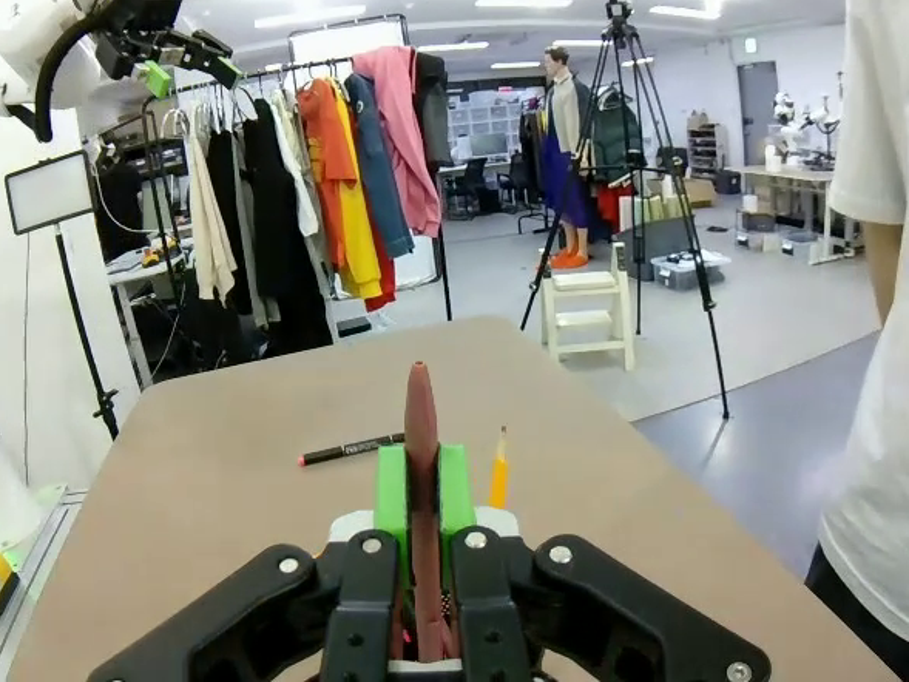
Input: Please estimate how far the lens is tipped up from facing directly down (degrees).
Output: 69
